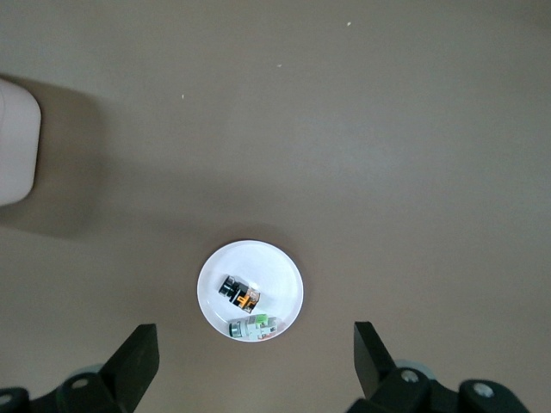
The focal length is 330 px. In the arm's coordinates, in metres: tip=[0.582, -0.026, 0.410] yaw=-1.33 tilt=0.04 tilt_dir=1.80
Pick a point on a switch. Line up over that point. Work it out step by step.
Switch: at (240, 292)
Spot straight below the gripper: (278, 214)
Gap right in the picture: about -0.065 m
Gap up in the picture: about -0.127 m
Picture right, in the arm's axes = (cos(yaw), sin(yaw)) = (cos(-1.33), sin(-1.33)) = (0.238, -0.971)
Picture up, in the arm's axes = (-sin(yaw), cos(yaw)) = (0.971, 0.238)
Move = gap right * picture right + gap up * picture up = -0.065 * (0.238, -0.971) + (-0.127) * (0.971, 0.238) = (-0.139, 0.033) m
Target = tip + move = (0.582, -0.026) + (-0.139, 0.033) = (0.443, 0.007) m
Length of the move = sqrt((-0.139)^2 + 0.033^2) = 0.143 m
Lined up before the move (within 0.02 m)? 0.143 >= 0.02, so no
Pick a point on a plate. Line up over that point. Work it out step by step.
Plate: at (280, 271)
Spot straight below the gripper: (278, 214)
Gap right in the picture: about 0.000 m
Gap up in the picture: about -0.099 m
Picture right, in the arm's axes = (cos(yaw), sin(yaw)) = (cos(-1.33), sin(-1.33)) = (0.238, -0.971)
Picture up, in the arm's axes = (-sin(yaw), cos(yaw)) = (0.971, 0.238)
Move = gap right * picture right + gap up * picture up = 0.000 * (0.238, -0.971) + (-0.099) * (0.971, 0.238) = (-0.096, -0.024) m
Target = tip + move = (0.582, -0.026) + (-0.096, -0.024) = (0.486, -0.050) m
Length of the move = sqrt((-0.096)^2 + (-0.024)^2) = 0.099 m
Lined up before the move (within 0.02 m)? 0.099 >= 0.02, so no
